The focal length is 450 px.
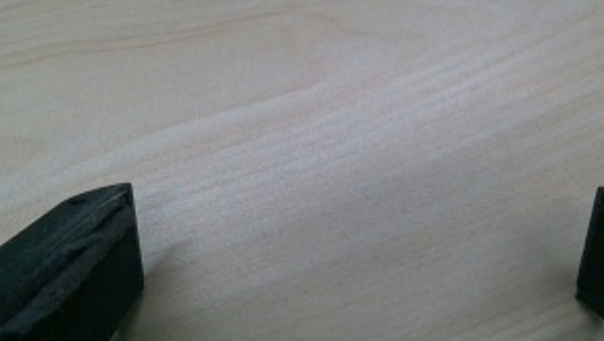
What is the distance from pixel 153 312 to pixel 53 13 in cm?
9.6

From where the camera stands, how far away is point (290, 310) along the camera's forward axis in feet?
0.303

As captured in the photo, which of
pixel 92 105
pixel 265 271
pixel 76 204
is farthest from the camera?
pixel 92 105

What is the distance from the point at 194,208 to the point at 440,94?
67 mm

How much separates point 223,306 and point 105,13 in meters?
0.094

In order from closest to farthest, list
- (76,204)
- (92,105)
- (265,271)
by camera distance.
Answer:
(76,204), (265,271), (92,105)

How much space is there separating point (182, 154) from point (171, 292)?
0.033m

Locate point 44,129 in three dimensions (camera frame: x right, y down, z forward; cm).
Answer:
(-6.4, -1.0, 11.5)

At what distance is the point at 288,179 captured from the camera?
106 millimetres

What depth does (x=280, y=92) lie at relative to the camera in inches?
4.63

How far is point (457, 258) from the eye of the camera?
0.315 ft

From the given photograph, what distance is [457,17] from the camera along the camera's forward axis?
5.03 inches

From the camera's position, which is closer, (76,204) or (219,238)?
(76,204)

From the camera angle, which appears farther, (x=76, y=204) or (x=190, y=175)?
(x=190, y=175)

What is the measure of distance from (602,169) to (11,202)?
139mm

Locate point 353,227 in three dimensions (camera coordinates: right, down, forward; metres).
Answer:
(0.011, 0.013, 0.100)

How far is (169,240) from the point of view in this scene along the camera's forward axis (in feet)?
0.329

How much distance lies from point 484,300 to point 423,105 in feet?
0.163

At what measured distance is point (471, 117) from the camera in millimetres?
112

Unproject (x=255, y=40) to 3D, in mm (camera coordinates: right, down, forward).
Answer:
(-13, -36, 126)

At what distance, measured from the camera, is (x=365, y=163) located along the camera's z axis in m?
0.107

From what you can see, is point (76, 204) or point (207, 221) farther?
point (207, 221)

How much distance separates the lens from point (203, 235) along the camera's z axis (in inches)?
3.96
